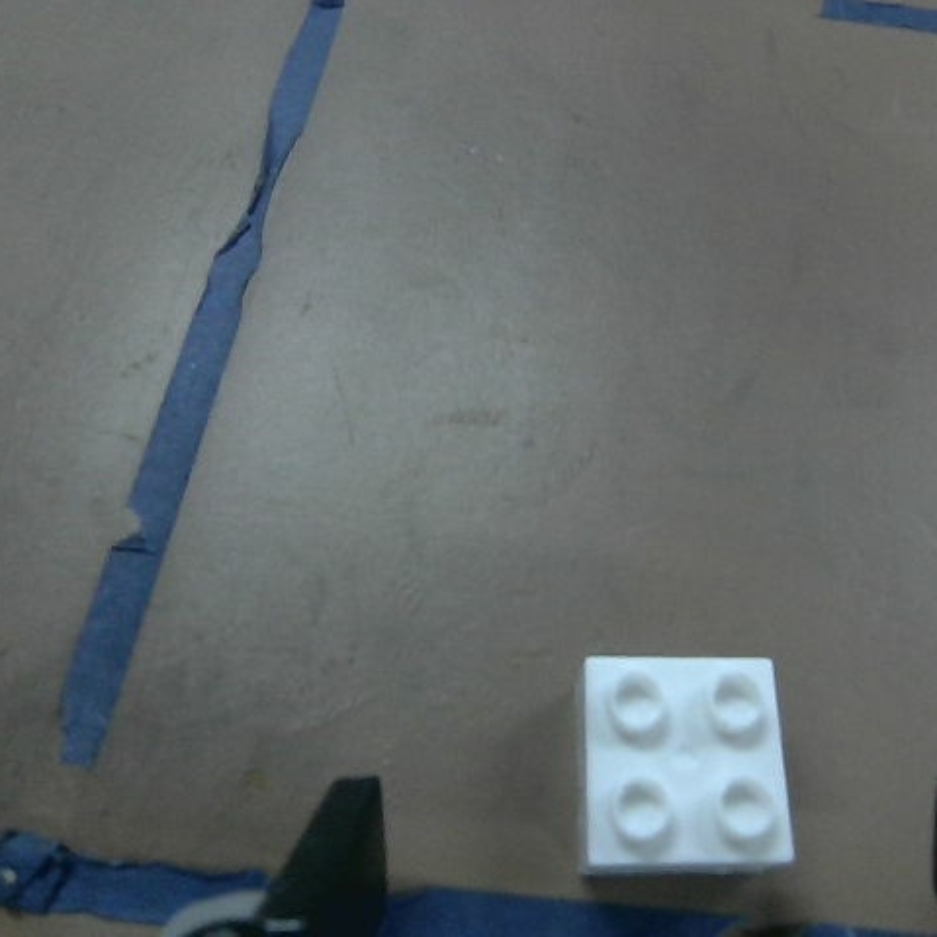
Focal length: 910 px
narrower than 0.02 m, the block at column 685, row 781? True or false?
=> false
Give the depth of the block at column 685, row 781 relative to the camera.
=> about 141 mm
